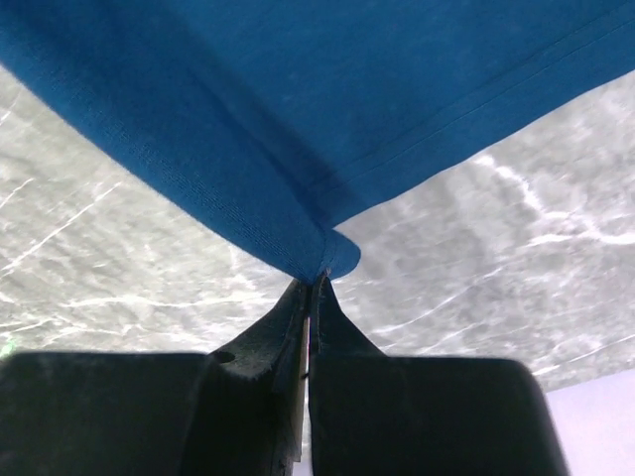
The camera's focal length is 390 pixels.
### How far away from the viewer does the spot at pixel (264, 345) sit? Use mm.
82

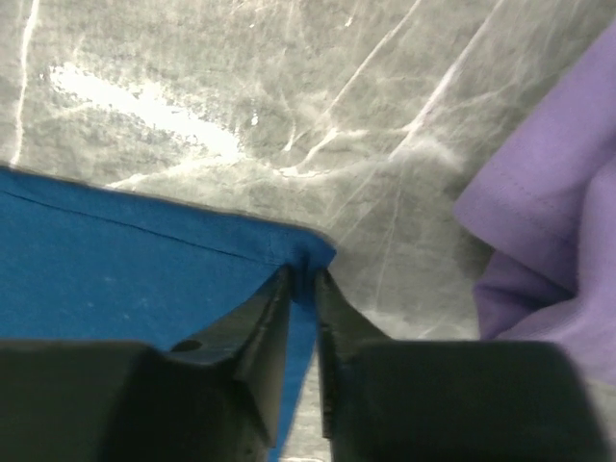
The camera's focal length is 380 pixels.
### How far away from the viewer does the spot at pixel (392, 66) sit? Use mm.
109

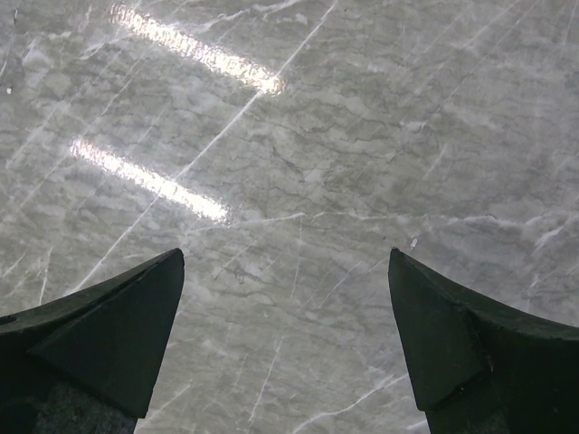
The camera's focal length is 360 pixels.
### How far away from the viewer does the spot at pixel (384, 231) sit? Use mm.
260

